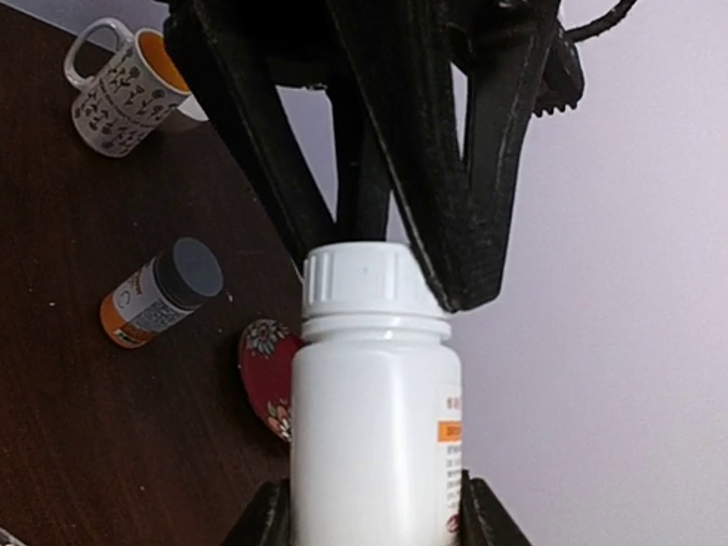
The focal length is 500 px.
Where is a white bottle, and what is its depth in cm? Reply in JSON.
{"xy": [378, 378], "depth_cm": 8.0}
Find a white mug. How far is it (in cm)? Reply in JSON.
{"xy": [138, 88], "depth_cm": 43.2}
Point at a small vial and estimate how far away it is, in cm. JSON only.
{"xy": [179, 280], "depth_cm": 34.7}
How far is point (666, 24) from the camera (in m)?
0.596
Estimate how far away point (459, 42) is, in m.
0.108
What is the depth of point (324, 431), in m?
0.079
